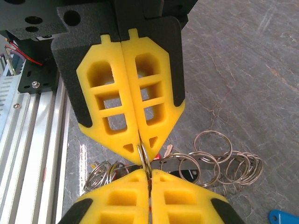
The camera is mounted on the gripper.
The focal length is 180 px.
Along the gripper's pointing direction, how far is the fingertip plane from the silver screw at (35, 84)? 25.4 centimeters.
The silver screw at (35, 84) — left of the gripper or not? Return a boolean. True
